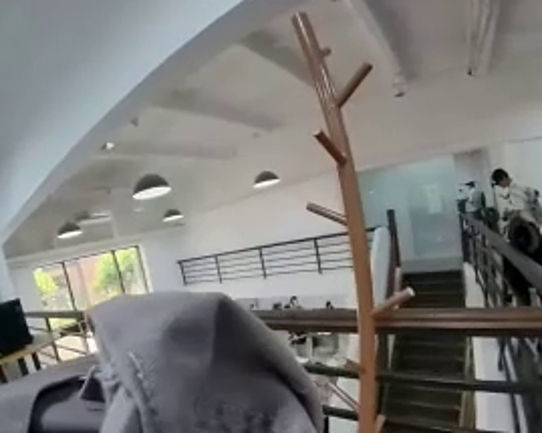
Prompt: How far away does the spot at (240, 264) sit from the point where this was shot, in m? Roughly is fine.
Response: Relative to the camera, the spot at (240, 264) sits at a depth of 7.18m.

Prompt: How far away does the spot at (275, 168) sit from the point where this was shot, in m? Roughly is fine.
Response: Relative to the camera, the spot at (275, 168) sits at a depth of 6.62m.

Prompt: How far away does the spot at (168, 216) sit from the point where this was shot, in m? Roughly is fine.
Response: Relative to the camera, the spot at (168, 216) sits at a depth of 6.83m.

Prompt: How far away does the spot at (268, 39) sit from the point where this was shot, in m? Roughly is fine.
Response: Relative to the camera, the spot at (268, 39) sits at a depth of 3.78m.

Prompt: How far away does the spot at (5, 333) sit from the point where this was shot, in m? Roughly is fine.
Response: Relative to the camera, the spot at (5, 333) sits at a depth of 1.58m.

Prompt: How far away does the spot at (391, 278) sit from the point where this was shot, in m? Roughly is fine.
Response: Relative to the camera, the spot at (391, 278) sits at a depth of 5.24m.

